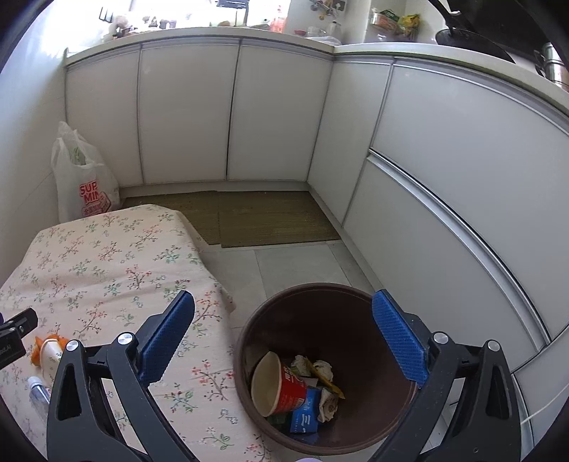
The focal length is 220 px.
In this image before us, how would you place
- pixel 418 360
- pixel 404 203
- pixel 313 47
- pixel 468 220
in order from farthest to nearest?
1. pixel 313 47
2. pixel 404 203
3. pixel 468 220
4. pixel 418 360

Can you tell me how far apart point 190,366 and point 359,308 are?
0.899 feet

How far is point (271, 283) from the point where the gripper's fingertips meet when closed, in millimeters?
567

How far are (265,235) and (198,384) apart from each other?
0.671 m

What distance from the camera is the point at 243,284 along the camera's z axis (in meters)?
0.657

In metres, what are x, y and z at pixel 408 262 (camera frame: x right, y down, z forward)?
(0.327, 0.081, 0.510)

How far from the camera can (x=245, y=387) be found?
0.196 meters

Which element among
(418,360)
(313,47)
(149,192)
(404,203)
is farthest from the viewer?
(149,192)

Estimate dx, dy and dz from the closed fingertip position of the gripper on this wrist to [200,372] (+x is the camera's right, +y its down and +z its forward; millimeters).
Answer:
(-107, 141, 91)

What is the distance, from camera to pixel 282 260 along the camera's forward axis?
76.7cm

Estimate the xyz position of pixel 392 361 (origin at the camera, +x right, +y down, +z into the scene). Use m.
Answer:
(0.176, 0.212, 0.280)

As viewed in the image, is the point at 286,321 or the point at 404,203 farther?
the point at 404,203

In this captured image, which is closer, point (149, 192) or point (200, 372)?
point (200, 372)

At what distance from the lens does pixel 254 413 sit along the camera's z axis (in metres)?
0.172

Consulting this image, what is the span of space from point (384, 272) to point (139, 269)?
2.052 ft

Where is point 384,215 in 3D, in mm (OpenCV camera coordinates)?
(294, -48, 595)

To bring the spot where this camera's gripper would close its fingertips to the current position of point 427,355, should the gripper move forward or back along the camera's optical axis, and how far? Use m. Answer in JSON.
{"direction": "back", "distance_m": 0.072}

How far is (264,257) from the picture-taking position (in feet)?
2.504

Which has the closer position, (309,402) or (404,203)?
(309,402)

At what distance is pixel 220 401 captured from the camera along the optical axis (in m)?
0.195

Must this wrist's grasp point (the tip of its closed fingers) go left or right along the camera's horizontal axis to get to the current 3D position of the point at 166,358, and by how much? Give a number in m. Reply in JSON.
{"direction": "left", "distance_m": 0.050}

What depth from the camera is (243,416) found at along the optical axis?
184 mm

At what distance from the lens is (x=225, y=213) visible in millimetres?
920

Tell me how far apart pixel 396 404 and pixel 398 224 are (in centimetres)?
45.4

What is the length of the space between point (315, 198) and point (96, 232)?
971 mm

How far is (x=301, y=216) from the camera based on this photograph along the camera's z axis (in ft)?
3.258

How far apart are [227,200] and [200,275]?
69.5 centimetres
